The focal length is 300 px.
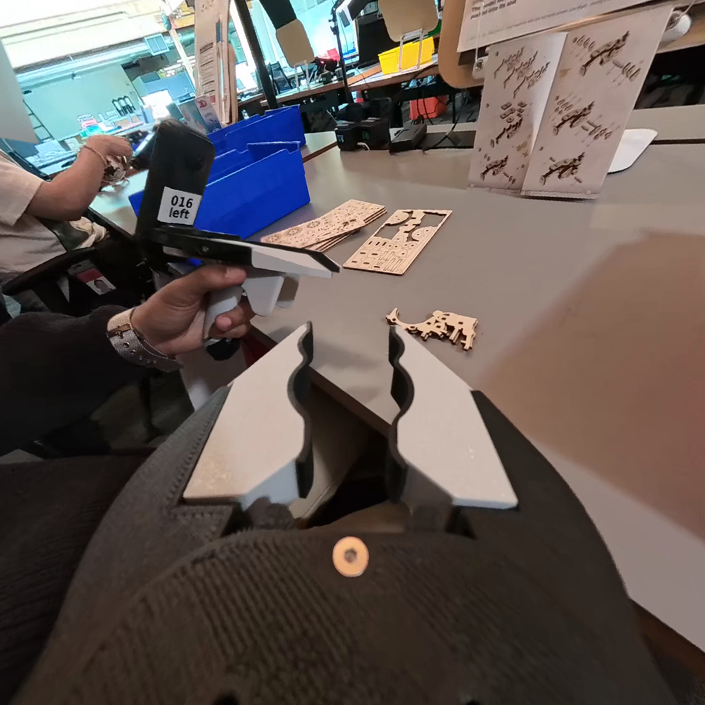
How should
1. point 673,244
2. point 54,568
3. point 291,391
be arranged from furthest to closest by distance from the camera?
point 673,244 → point 54,568 → point 291,391

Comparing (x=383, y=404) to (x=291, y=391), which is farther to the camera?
(x=383, y=404)

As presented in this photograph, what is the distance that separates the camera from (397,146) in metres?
0.70

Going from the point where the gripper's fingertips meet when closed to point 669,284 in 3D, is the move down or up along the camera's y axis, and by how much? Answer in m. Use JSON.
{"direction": "up", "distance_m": 0.044}

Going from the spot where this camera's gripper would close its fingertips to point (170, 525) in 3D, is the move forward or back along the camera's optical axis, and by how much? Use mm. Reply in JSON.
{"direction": "back", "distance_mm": 95}

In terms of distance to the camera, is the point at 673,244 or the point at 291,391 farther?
the point at 673,244

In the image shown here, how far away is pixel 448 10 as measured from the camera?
1.359ft

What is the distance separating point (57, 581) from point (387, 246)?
0.41 m

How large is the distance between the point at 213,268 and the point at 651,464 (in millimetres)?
326

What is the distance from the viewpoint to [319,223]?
494 mm

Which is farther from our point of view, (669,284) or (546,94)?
(546,94)

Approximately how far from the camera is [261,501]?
6.4 cm

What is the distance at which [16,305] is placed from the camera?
1052mm

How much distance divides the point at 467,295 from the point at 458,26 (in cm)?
40.9

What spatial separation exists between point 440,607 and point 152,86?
21.034 feet

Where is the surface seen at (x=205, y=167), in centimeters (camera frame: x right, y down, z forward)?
(-13.4, -16.8, 26.9)

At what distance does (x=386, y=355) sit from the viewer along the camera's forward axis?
27.4cm

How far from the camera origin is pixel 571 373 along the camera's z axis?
0.22 m

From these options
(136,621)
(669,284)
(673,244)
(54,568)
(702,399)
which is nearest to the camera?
(136,621)

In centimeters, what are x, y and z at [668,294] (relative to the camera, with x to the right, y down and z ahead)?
(26.3, -4.9, 24.7)

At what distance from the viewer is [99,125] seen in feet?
13.64

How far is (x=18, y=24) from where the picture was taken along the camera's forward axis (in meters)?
3.60

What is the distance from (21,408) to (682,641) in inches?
19.11

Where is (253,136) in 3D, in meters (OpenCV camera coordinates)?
(-0.293, -0.641, 0.879)

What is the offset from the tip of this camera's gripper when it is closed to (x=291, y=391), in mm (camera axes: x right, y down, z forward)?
(-19, 27, -61)

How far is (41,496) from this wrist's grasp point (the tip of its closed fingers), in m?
0.23

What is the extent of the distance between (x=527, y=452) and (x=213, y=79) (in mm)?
1533
